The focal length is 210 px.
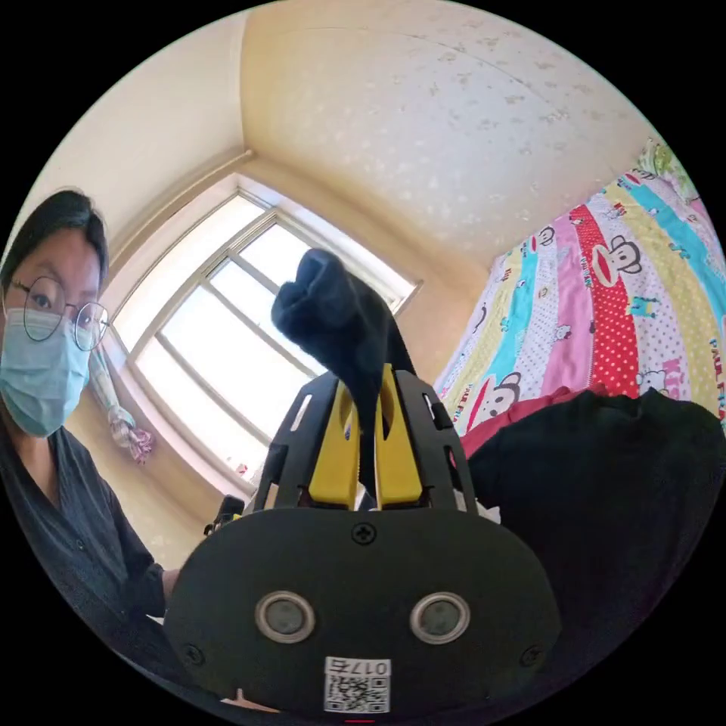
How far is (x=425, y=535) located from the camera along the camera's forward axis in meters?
0.04

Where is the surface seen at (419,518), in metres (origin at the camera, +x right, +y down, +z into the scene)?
(0.016, 0.039, 0.047)

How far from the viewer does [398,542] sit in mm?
42

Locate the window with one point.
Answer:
(227, 333)

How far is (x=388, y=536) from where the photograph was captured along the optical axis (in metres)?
0.04

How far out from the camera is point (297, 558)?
3.8 centimetres

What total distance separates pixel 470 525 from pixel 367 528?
2.8 cm

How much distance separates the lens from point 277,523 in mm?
45

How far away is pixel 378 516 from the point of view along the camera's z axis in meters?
0.05

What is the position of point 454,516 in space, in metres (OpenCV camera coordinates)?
(0.026, 0.039, 0.046)

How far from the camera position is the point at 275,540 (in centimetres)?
4.1

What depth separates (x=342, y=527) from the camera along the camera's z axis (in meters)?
0.05
